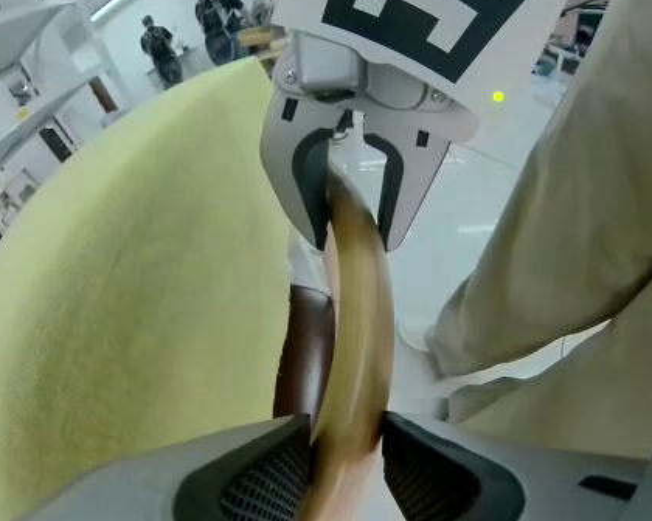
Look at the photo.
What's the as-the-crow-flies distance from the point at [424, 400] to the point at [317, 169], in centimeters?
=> 78.8
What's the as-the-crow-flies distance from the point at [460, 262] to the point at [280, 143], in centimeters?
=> 99.8
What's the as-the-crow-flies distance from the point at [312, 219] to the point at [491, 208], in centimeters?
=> 128.1
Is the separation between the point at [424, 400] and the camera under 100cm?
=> Yes
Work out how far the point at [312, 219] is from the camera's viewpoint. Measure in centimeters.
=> 16.8
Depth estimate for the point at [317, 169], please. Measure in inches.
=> 6.3
